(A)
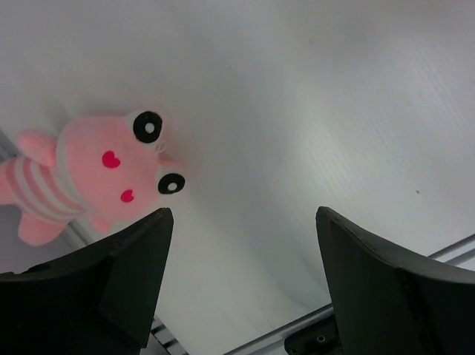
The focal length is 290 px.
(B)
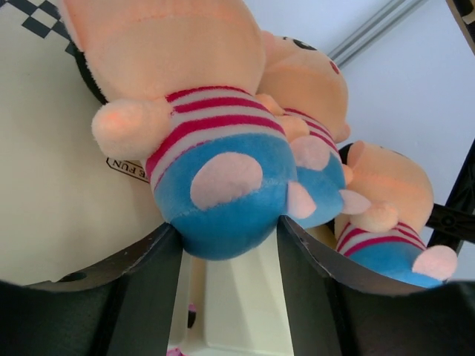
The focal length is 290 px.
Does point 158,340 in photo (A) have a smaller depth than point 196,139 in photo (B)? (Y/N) N
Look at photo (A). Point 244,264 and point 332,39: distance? 0.270 m
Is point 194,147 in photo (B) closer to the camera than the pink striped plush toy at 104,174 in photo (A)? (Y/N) Y
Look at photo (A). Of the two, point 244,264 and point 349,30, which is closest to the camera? point 349,30
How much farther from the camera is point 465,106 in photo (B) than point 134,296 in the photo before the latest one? 0.350 m
